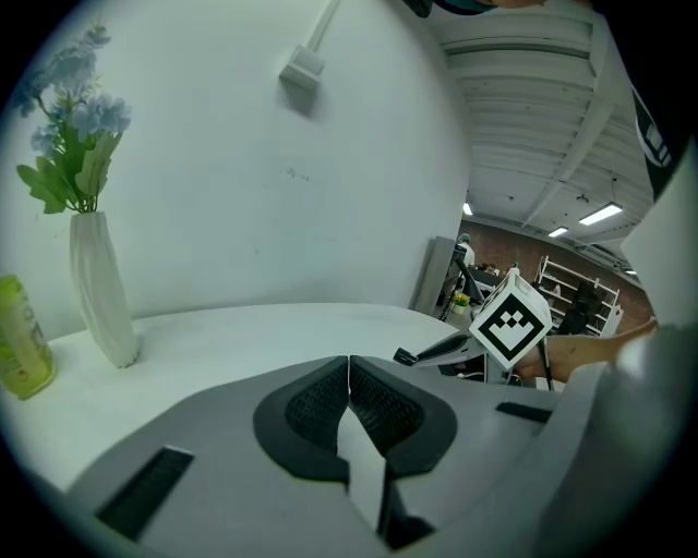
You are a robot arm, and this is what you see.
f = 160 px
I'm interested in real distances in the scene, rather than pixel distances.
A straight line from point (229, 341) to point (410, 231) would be 0.861 metres long.
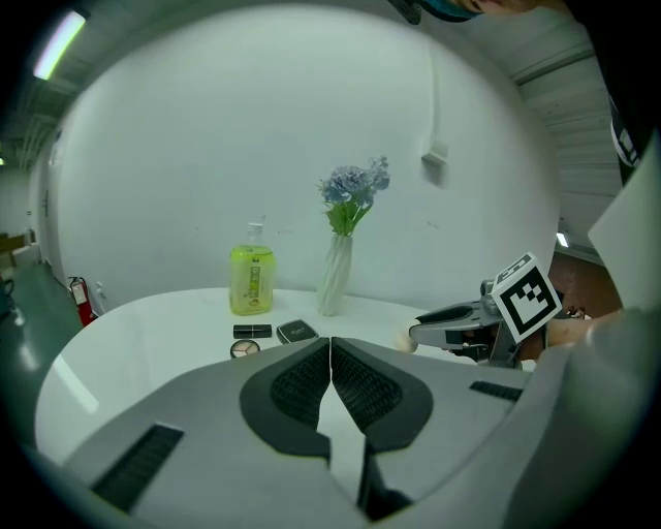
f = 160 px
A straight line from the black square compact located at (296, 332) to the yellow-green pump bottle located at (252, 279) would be 0.143 metres long.
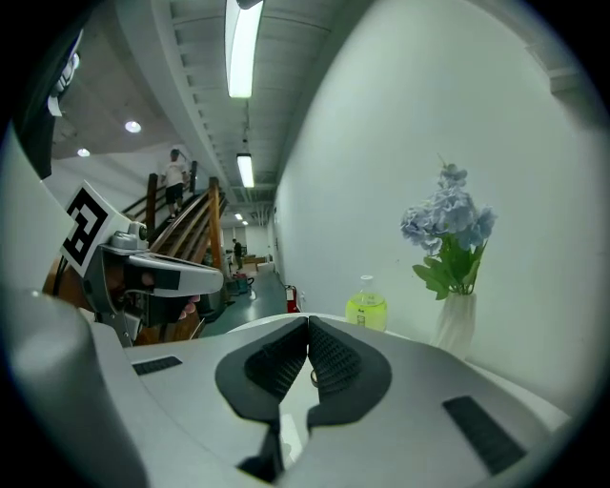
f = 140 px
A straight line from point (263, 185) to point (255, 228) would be 1.569 metres long.
